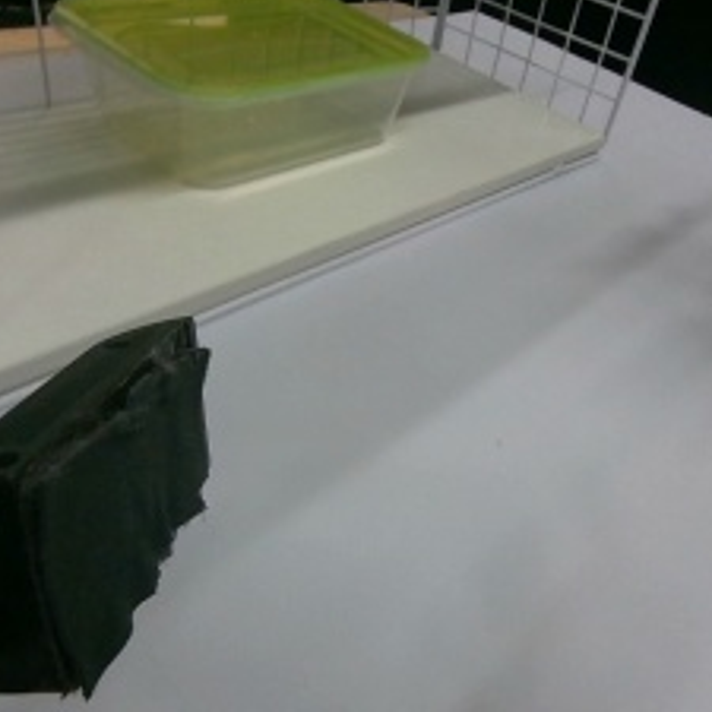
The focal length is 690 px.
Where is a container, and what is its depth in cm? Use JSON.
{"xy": [235, 83], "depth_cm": 27.0}
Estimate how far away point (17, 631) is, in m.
0.06
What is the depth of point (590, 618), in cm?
19.7
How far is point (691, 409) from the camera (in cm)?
28.0
